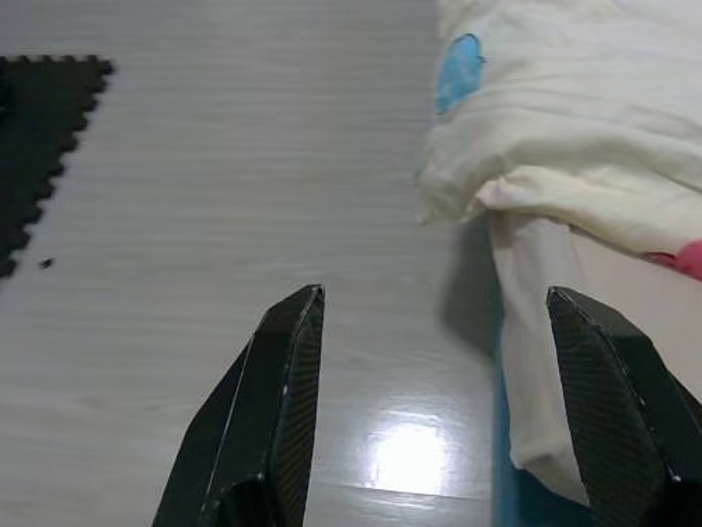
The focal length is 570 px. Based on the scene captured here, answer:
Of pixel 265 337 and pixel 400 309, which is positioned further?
pixel 400 309

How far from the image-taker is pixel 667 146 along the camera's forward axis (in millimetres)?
376

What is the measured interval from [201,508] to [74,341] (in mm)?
907

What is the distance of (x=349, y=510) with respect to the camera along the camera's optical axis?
2.292 ft

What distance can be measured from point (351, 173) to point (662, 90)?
60.9 centimetres

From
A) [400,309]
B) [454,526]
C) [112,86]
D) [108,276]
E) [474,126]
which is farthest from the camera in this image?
[112,86]

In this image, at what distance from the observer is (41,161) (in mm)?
1050

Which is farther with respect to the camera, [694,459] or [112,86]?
[112,86]

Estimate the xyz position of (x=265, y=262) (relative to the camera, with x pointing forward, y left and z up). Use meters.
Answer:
(0.892, 0.128, 0.001)

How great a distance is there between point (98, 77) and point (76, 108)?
87 millimetres

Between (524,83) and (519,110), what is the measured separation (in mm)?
28

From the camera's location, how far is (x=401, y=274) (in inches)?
33.77

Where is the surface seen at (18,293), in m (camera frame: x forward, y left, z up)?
(0.927, 0.510, -0.045)

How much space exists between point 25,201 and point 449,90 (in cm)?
80.3

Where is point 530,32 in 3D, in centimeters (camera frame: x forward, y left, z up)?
(46.8, -15.2, 19.5)

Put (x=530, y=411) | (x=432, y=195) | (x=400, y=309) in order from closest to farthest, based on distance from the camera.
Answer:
(x=530, y=411) → (x=432, y=195) → (x=400, y=309)

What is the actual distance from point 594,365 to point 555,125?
0.36 m

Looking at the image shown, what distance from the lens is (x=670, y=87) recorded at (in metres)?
0.39

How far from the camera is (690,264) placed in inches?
14.49

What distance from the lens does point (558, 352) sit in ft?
0.37

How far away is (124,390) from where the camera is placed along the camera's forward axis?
0.85 m

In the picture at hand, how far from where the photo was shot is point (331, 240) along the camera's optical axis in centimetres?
89.8

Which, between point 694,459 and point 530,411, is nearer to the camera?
point 694,459
